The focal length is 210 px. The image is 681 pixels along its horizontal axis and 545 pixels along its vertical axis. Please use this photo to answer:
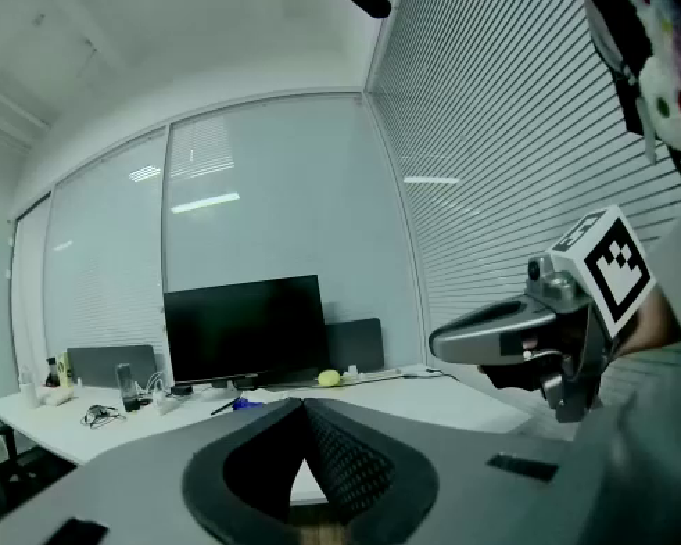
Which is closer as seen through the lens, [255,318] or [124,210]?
[255,318]

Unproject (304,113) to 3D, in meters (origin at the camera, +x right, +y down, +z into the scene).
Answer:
(-0.189, -0.998, 1.137)

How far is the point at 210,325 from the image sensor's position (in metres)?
0.664

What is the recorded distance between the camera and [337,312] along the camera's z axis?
965 mm

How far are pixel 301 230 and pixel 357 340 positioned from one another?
57.8 cm

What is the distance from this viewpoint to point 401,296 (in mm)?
1018

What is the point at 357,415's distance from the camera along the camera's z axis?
0.080 m

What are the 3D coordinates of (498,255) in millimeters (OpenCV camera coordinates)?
(479, -58, 577)

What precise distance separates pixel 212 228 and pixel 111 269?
29.19 inches

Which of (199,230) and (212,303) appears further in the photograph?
(199,230)

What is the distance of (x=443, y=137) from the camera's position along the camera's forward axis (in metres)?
0.724

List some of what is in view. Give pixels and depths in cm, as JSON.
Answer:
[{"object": "dark monitor", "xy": [244, 330], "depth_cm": 70.3}]

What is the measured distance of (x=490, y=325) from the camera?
0.471 feet

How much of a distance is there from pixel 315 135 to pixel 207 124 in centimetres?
71.8

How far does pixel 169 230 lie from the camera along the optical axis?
2.981 ft

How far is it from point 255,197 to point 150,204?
0.676 meters

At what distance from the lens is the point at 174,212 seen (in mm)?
927

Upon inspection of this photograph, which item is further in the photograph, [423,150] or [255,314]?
[423,150]
